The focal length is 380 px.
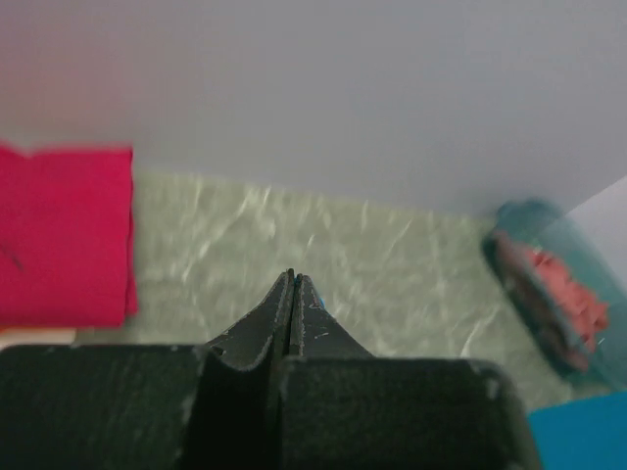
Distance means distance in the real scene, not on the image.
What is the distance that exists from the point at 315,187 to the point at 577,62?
39.4 centimetres

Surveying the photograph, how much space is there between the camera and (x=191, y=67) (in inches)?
16.09

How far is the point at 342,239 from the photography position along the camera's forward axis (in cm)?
60.0

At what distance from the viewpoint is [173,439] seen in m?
0.031

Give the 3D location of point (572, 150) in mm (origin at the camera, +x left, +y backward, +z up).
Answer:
(-456, -664, 153)

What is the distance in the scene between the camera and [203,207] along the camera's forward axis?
51.9 centimetres

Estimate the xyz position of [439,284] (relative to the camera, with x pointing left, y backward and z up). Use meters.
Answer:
(-0.213, -0.642, -0.079)

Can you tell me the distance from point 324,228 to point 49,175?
1.180ft

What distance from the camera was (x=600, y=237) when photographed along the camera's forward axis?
79.3cm

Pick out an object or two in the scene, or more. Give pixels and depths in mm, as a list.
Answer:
- folded magenta-red t-shirt (63, 235): 340 mm

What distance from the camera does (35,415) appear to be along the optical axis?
0.100 feet

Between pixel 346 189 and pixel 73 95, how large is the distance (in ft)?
1.293

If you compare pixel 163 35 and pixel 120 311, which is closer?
pixel 120 311

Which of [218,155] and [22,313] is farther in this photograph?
[218,155]

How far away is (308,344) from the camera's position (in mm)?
82

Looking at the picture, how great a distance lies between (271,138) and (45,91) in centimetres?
25.6

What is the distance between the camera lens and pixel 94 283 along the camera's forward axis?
1.107 ft

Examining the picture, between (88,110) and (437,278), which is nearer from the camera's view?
(88,110)
